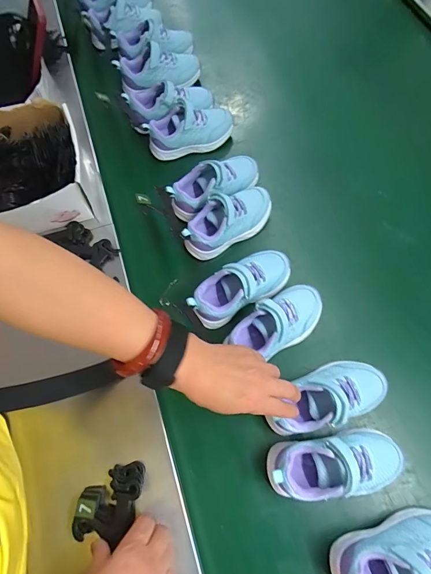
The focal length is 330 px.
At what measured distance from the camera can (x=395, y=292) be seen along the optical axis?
898 millimetres

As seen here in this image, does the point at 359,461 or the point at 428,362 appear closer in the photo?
the point at 359,461

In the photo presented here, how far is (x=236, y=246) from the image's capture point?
0.566m

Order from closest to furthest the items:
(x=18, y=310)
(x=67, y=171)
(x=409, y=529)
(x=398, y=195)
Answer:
(x=18, y=310)
(x=409, y=529)
(x=67, y=171)
(x=398, y=195)

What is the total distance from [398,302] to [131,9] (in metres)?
0.937

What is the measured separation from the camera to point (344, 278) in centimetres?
90.8

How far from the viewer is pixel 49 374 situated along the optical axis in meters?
0.407

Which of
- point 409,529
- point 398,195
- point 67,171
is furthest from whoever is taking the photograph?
point 398,195

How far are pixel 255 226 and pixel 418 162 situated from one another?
0.519 meters

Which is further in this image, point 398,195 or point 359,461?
point 398,195

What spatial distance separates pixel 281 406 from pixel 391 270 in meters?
0.693

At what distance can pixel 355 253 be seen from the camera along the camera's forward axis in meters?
0.887

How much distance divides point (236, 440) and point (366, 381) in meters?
0.193

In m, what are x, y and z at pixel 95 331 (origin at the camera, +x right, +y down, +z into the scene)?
(-0.098, 0.036, 0.273)

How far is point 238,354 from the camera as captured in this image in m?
0.349

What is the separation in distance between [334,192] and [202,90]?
38.5 centimetres

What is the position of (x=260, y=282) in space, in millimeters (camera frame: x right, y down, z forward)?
(64, -6, 479)

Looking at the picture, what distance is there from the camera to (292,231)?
852 millimetres

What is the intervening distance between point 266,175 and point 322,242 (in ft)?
0.850

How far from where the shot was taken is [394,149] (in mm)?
783

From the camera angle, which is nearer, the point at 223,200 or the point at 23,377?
the point at 23,377

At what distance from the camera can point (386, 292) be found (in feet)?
2.960

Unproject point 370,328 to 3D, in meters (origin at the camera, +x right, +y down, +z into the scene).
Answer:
(0.425, 0.115, 0.914)
